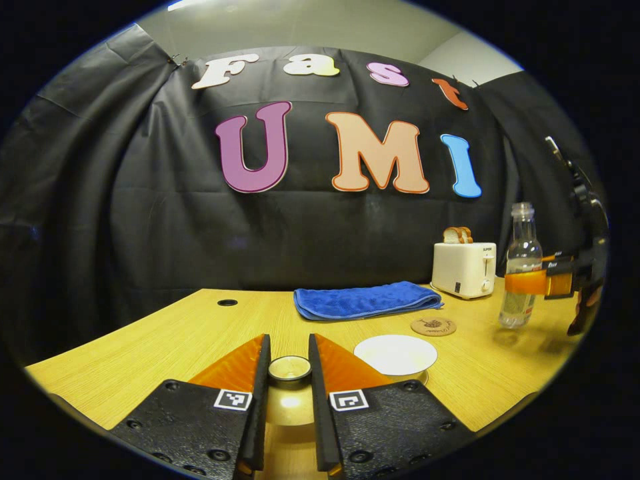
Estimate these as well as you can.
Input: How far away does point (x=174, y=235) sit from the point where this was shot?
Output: 563 mm or so.
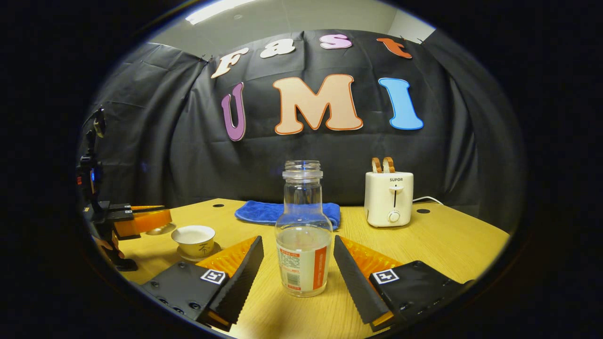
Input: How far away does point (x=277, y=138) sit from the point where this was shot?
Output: 623 mm or so.
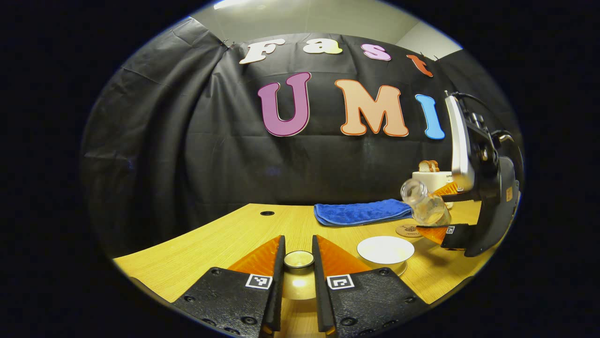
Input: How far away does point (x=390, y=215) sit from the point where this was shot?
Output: 381 mm or so.
